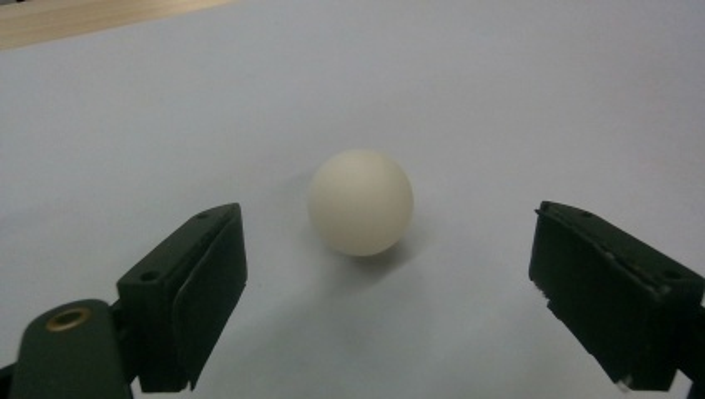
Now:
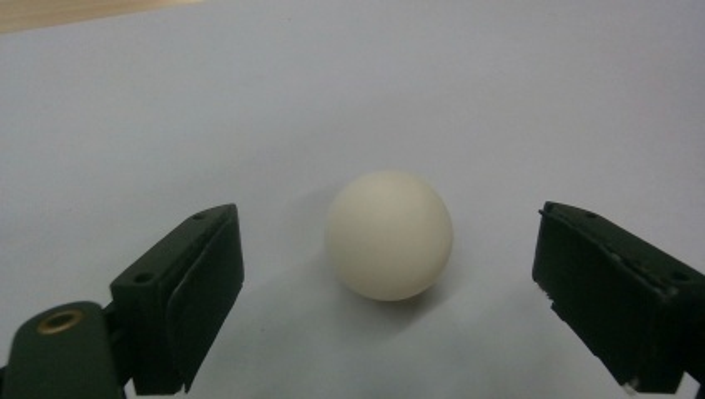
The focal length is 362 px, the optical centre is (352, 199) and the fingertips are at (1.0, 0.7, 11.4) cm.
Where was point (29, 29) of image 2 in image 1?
[39, 42]
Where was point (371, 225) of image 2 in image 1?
[345, 195]
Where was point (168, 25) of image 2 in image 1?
[167, 32]
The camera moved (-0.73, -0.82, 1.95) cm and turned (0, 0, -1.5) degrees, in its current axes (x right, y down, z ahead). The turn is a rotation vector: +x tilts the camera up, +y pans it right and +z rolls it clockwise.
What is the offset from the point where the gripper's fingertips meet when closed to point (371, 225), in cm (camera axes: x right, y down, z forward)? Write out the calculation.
In image 1: (345, 195)
Lens distortion: small
With the camera's turn undone = (345, 195) rotated by (0, 0, 1.5) degrees = (345, 195)
Shift in y = 195 − 225 = -30 px
Pixels from centre = 195 − 199 = -4 px
Depth = (focal length × move down − pixels from centre × move ahead) / shift = (362 × (-0.82) − (-4) × 1.95) / (-30) = (-296.84 − (-7.8)) / (-30) = -289.04 / (-30) = 9.6 cm
Right of the camera = (x − centre x) × depth / focal length = (371 − 352) × 9.6 / 362 = 0.5 cm
Down from the camera = (y − centre y) × depth / focal length = (225 − 199) × 9.6 / 362 = 0.7 cm
From the fingertips = (right, down, depth) − fingertips = (0.5, 0.7, 9.6) − (1.0, 0.7, 11.4) = (-0.5, 0.0, -1.8) cm
Between the fingers? yes
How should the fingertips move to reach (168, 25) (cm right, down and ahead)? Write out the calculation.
In image 1: (167, 32)
Lens distortion: small
With the camera's turn undone = (167, 32) rotated by (0, 0, 1.5) degrees = (171, 27)
Shift in x = 171 − 168 = 3 px, too small to triangulate
Depth by eye ≈ 20.0 cm
Right of the camera ≈ -10.3 cm
Down from the camera ≈ -9.7 cm
From the fingertips = (right, down, depth) − fingertips = (-10.3, -9.7, 20.0) − (1.0, 0.7, 11.4) = (-11.3, -10.4, 8.6) cm
Between the fingers? no
